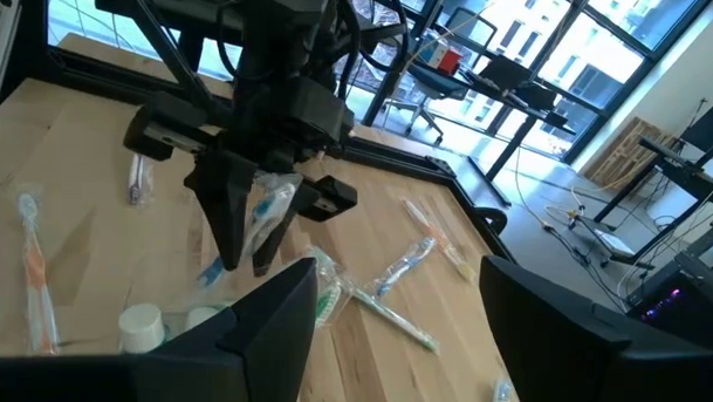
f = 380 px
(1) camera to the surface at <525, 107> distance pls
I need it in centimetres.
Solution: Maybe 277.9 centimetres.
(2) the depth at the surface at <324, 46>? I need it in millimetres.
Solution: About 322 millimetres from the camera.
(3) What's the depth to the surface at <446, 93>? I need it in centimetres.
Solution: It's roughly 278.0 centimetres from the lens.
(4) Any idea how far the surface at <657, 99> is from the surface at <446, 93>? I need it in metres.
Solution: It's about 3.359 metres.
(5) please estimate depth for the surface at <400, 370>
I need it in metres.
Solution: Looks like 0.396 metres.
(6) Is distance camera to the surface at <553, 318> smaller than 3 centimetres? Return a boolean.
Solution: false
